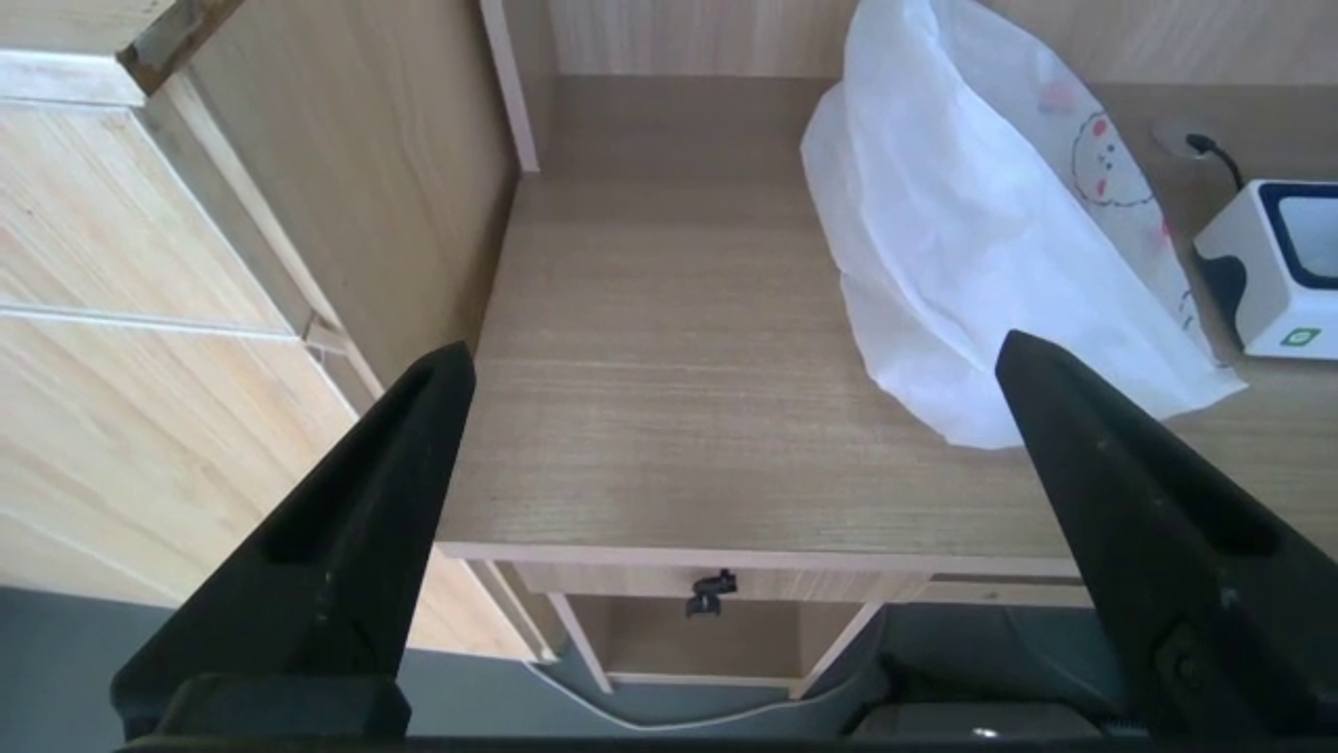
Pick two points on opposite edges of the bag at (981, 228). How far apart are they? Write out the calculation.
True size: about 23.0 cm
Endpoints: (845, 294), (1130, 158)
Size in pixels = sqrt((1130 - 845)^2 + (294 - 158)^2) = 316 px
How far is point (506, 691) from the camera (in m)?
1.043
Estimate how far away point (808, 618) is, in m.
0.901
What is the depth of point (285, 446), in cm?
46.2
